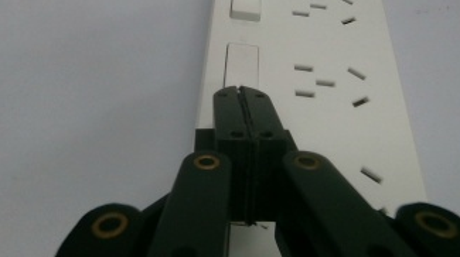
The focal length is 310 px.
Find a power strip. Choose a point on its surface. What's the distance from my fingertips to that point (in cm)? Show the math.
Where the fingertips would meet: pixel (233, 116), depth ≈ 11.4 cm
Power strip: pixel (300, 45), depth ≈ 13.8 cm
Ahead = object depth − fingertip depth = 13.8 − 11.4 = 2.4 cm
Right of the fingertips ≈ 3.2 cm
Down from the fingertips ≈ -3.0 cm
Total distance = √(ahead² + right² + down²) = √(2.4² + 3.2² + (-3.0)²) = 5.0 cm
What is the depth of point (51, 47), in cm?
15.9
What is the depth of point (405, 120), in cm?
12.4
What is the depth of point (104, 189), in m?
0.127
